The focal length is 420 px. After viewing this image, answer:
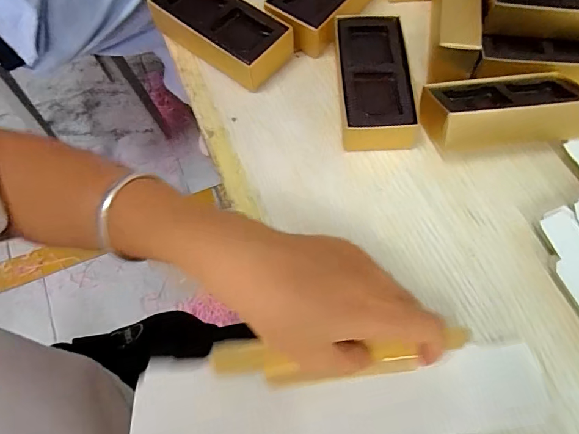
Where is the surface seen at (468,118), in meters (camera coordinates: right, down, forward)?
(0.127, -0.070, 0.293)

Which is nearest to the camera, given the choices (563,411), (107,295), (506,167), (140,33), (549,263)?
(563,411)

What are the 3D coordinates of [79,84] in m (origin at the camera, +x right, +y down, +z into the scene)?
(-0.617, -0.392, 1.297)

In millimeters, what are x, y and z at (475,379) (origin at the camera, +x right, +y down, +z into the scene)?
(118, 103, 260)

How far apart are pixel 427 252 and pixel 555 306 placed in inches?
3.64

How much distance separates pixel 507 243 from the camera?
0.983ft

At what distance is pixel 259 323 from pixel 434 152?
20.7 cm

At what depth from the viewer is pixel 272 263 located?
22.0 cm

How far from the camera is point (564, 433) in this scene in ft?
0.809

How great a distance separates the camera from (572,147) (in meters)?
0.309

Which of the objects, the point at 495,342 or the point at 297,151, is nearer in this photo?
the point at 495,342

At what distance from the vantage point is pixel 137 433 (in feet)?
0.829

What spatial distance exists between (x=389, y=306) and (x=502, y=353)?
0.104 metres

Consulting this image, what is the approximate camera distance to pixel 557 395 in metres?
0.254

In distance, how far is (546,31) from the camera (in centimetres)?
32.8

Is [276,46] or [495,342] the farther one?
[276,46]

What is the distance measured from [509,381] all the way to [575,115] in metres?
0.194

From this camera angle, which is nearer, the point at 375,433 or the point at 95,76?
the point at 375,433

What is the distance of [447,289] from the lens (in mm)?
288

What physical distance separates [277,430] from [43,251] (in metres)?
1.028

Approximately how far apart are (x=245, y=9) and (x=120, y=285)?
2.865 ft

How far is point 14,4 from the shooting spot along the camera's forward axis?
650 mm

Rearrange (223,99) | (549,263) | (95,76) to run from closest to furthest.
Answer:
1. (549,263)
2. (223,99)
3. (95,76)
